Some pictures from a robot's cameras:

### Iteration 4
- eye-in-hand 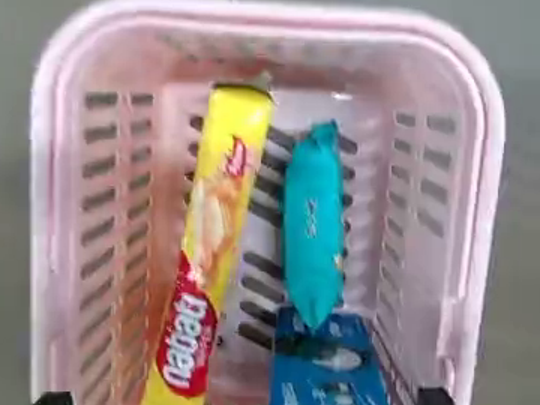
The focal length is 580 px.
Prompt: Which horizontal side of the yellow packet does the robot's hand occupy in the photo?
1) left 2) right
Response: 2) right

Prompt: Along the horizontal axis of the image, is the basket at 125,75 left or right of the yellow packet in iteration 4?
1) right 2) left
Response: 2) left

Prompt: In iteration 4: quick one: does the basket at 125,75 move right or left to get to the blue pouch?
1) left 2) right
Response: 2) right


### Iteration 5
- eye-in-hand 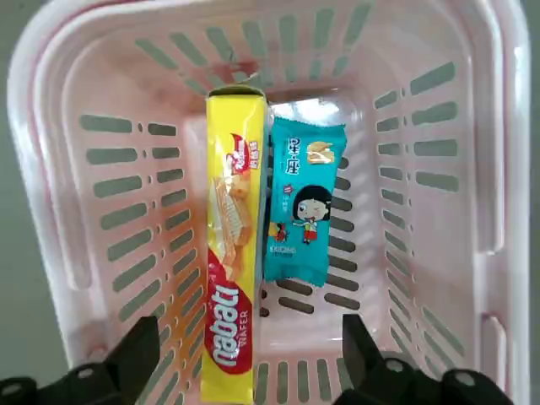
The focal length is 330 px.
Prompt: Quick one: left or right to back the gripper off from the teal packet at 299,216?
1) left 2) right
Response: 1) left

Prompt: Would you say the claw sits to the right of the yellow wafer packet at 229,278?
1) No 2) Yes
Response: 2) Yes

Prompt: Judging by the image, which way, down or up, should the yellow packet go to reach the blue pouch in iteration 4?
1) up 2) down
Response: 2) down

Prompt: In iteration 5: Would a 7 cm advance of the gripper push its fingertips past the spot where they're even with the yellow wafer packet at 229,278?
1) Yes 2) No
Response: 1) Yes

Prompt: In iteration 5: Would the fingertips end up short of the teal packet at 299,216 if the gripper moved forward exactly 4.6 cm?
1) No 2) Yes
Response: 2) Yes

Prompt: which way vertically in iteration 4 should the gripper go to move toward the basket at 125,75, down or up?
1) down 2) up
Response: 2) up

